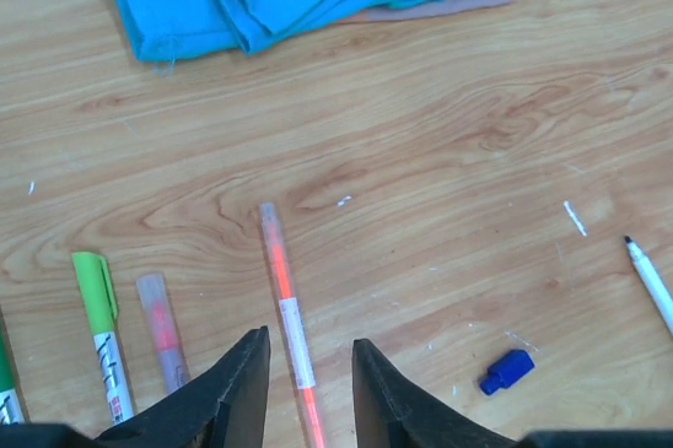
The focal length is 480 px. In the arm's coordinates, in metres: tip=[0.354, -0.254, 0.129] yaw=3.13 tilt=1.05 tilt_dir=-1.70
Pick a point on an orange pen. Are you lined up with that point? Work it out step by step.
Orange pen: pixel (272, 230)
Spot straight below the gripper: (268, 351)
Offset right in the picture: about -0.001 m
Offset up in the picture: about 0.065 m
Picture right, in the arm's axes = (cos(yaw), sin(yaw)) = (cos(3.13), sin(3.13)) = (-1.000, 0.012)
Picture up, in the arm's axes = (-sin(yaw), cos(yaw)) = (-0.012, -1.000)
Move = offset right * picture right + offset up * picture up = -0.001 * (-1.000, 0.012) + 0.065 * (-0.012, -1.000) = (0.000, -0.065) m
New position = tip + move = (0.354, -0.254) + (0.000, -0.065) = (0.354, -0.319) m
Length of the move = sqrt(0.000^2 + (-0.065)^2) = 0.065 m
Lined up (within 0.02 m)? 0.065 >= 0.02, so no
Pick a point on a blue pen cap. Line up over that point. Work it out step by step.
Blue pen cap: pixel (515, 365)
Spot straight below the gripper: (268, 351)
Offset right in the picture: about 0.142 m
Offset up in the picture: about -0.004 m
Picture right, in the arm's axes = (cos(yaw), sin(yaw)) = (cos(3.13), sin(3.13)) = (-1.000, 0.012)
Picture up, in the arm's axes = (-sin(yaw), cos(yaw)) = (-0.012, -1.000)
Move = offset right * picture right + offset up * picture up = 0.142 * (-1.000, 0.012) + (-0.004) * (-0.012, -1.000) = (-0.142, 0.006) m
New position = tip + move = (0.354, -0.254) + (-0.142, 0.006) = (0.212, -0.248) m
Length of the move = sqrt((-0.142)^2 + 0.006^2) = 0.142 m
Already lined up (within 0.02 m)? 0.142 >= 0.02, so no
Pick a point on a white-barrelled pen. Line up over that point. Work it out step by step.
White-barrelled pen: pixel (667, 307)
Spot straight below the gripper: (268, 351)
Offset right in the picture: about 0.259 m
Offset up in the picture: about 0.034 m
Picture right, in the arm's axes = (cos(yaw), sin(yaw)) = (cos(3.13), sin(3.13)) = (-1.000, 0.012)
Picture up, in the arm's axes = (-sin(yaw), cos(yaw)) = (-0.012, -1.000)
Move = offset right * picture right + offset up * picture up = 0.259 * (-1.000, 0.012) + 0.034 * (-0.012, -1.000) = (-0.259, -0.031) m
New position = tip + move = (0.354, -0.254) + (-0.259, -0.031) = (0.095, -0.285) m
Length of the move = sqrt((-0.259)^2 + (-0.031)^2) = 0.261 m
Already lined up (within 0.02 m)? 0.261 >= 0.02, so no
